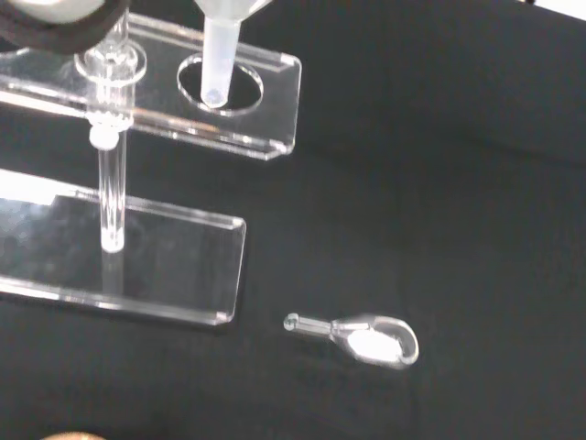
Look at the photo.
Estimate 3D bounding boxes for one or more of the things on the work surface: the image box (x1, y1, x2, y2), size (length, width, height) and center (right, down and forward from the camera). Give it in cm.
- clear glass dropper bulb: [284, 314, 419, 369]; [10.6, 3.0, 2.1]; [4.7, 8.9, 43.3] cm

